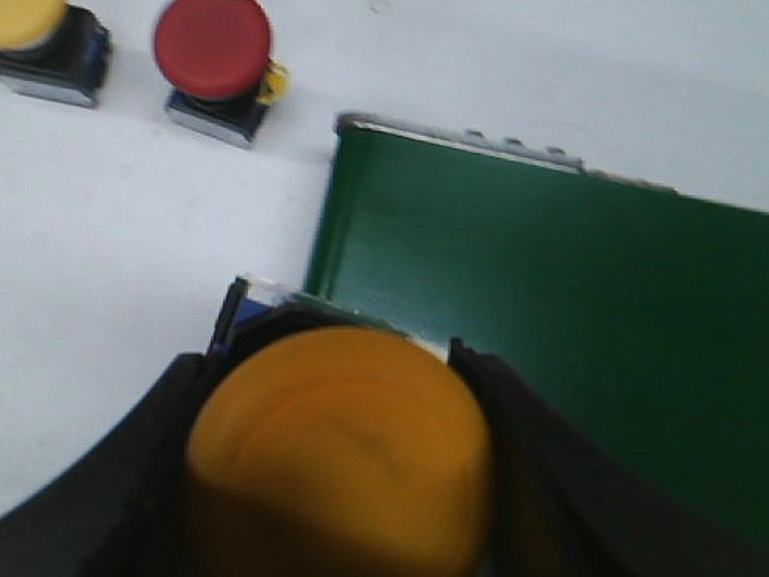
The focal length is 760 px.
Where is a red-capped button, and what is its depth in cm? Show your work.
Location: (212, 38)
Edges: (155, 42), (270, 42)
Apparent size = 270 - 155 = 115 px
Actual size: about 3.6 cm
Distance from the camera = focal length * actual size / apparent size = 760 * 3.6 / 115 = 23.8 cm
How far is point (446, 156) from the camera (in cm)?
24.9
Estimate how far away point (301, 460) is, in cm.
9.1
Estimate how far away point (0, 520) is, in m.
0.075
